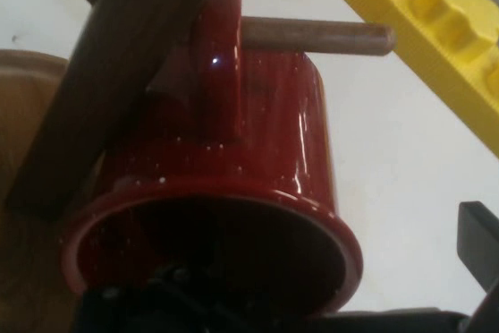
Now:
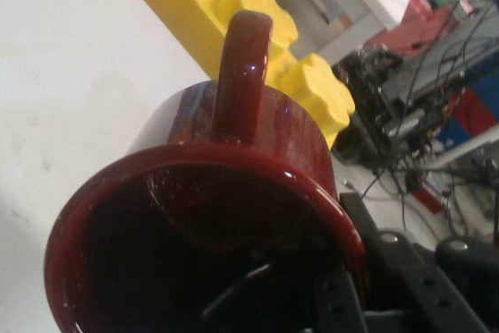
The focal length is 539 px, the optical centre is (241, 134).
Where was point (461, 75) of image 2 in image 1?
out of view
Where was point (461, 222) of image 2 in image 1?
out of view
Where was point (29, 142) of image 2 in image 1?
hidden
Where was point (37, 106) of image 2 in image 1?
hidden
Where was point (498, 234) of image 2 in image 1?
out of view
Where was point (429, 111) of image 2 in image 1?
out of view
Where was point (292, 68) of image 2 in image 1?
out of view
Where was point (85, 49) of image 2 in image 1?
hidden
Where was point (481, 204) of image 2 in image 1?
out of view
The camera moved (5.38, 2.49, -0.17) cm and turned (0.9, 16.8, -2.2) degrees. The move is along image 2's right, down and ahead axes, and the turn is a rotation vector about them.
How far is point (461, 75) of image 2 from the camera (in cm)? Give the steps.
In image 1: out of view, so can't triangulate
Estimated depth ≈ 206.9 cm
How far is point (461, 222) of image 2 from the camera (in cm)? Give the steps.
In image 1: out of view, so can't triangulate
Estimated depth ≈ 273.1 cm
